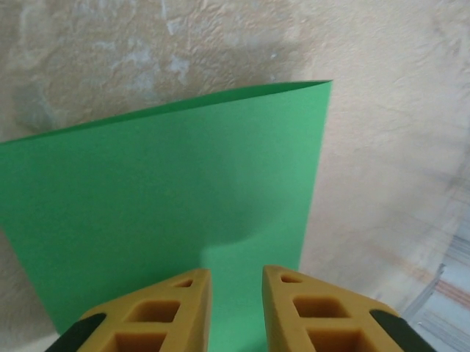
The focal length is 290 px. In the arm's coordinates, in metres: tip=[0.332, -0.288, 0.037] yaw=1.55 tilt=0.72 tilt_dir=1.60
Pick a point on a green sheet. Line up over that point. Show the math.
Green sheet: pixel (118, 204)
Going straight down, the gripper lands at: (212, 259)
Error right in the picture ~ -0.028 m
Error up in the picture ~ 0.032 m
Picture right, in the arm's axes = (cos(yaw), sin(yaw)) = (cos(1.55), sin(1.55)) = (0.021, 1.000)
Picture up, in the arm's axes = (-sin(yaw), cos(yaw)) = (-1.000, 0.021)
Move = error right * picture right + error up * picture up = -0.028 * (0.021, 1.000) + 0.032 * (-1.000, 0.021) = (-0.033, -0.027) m
New position = tip + move = (0.332, -0.288) + (-0.033, -0.027) = (0.299, -0.315) m
Distance to move = sqrt((-0.033)**2 + (-0.027)**2) = 0.043 m
Lined up already (within 0.02 m)? 0.043 >= 0.02, so no
